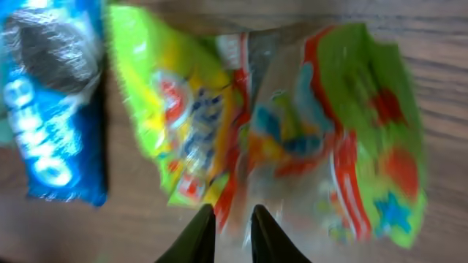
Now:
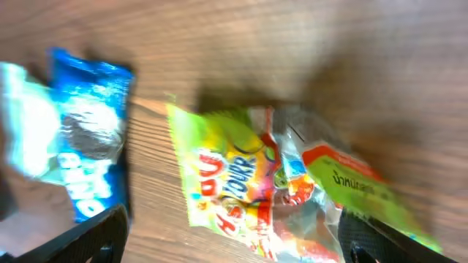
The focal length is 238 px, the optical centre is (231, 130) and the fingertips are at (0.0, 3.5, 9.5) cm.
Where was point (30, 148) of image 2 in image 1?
out of view
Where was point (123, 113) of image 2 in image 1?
[99, 25]
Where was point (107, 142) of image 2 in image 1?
[77, 67]
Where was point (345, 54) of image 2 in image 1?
out of view
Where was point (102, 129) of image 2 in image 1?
[68, 45]
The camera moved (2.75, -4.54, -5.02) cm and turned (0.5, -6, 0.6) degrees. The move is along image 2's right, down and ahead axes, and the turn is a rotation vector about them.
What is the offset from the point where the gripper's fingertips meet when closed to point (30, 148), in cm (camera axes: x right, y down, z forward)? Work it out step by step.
In image 1: out of view, so can't triangulate
Depth ≈ 22.7 cm
Right of the camera ≈ -19.5 cm
Down from the camera ≈ 1.8 cm
From the fingertips = (right, down, depth) − fingertips = (-19.5, 1.8, 22.7) − (0.0, 3.5, 9.5) = (-19.5, -1.7, 13.2) cm
Is that point where the fingertips would close? no
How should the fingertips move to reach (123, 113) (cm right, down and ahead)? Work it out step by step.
In image 1: (99, 25)
Lens distortion: small
Without the rotation = (99, 25) rotated by (-0.5, 6, -0.6) degrees = (129, 34)
Shift in y = 34 − 113 = -79 px
Pixels from centre = 34 − 130 = -96 px
Depth = (focal length × move down − pixels from centre × move ahead) ÷ shift = (238 × (-4.54) − (-96) × (-5.02)) ÷ (-79) = (-1080.52 − 481.92) ÷ (-79) = -1562.44 ÷ (-79) = 19.8 cm
Right of the camera ≈ -9.1 cm
Down from the camera ≈ -1.4 cm
From the fingertips = (right, down, depth) − fingertips = (-9.1, -1.4, 19.8) − (0.0, 3.5, 9.5) = (-9.1, -4.9, 10.3) cm
Is that point where the fingertips would close? no
